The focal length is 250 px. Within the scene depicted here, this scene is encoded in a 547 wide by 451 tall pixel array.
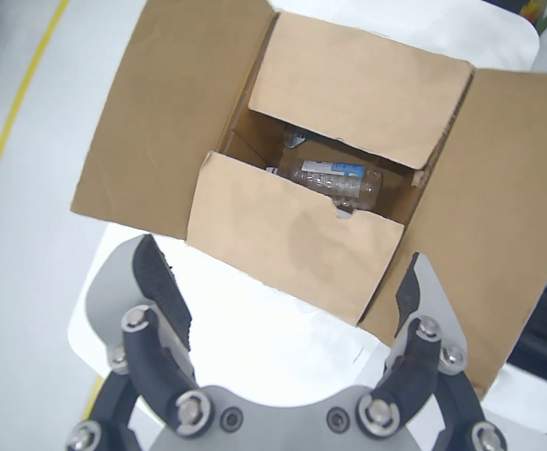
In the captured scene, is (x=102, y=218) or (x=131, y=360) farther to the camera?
(x=102, y=218)

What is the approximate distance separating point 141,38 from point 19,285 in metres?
1.968

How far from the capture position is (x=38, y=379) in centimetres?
141.2

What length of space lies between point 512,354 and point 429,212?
0.655 metres

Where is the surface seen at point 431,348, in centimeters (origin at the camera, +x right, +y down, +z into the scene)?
(5.0, 3.9, 7.3)

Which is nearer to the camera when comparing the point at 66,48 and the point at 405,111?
the point at 405,111

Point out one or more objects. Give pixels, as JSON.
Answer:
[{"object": "clear plastic bottle", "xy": [328, 175]}]

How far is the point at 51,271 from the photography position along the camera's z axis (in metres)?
1.426

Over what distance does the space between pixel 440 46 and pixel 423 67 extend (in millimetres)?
225

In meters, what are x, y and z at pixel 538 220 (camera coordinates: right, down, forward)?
(0.214, -0.005, 0.179)

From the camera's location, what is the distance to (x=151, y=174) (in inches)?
11.29

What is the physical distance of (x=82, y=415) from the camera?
1310 mm

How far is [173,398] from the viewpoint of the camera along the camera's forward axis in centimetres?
6.2

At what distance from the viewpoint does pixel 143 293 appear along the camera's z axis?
3.58 inches

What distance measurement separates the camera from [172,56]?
26.7 centimetres

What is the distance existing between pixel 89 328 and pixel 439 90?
765 mm

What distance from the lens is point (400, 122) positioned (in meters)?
0.271

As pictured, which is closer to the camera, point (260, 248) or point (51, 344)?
point (260, 248)
